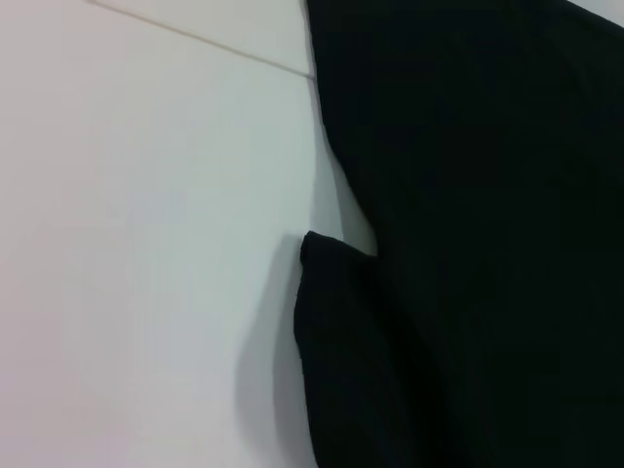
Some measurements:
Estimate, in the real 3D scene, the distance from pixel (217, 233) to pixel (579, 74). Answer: 39.5 centimeters
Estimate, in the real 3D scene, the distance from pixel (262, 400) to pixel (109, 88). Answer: 16.5 centimeters
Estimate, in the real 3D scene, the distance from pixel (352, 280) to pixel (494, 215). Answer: 11.5 centimeters
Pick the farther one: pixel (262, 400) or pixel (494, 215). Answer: Pixel (494, 215)
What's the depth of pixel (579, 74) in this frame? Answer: 51.2 centimeters
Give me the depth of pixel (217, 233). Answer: 26.1 centimeters
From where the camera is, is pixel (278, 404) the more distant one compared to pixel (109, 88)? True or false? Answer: False
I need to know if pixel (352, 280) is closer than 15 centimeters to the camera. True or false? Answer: False
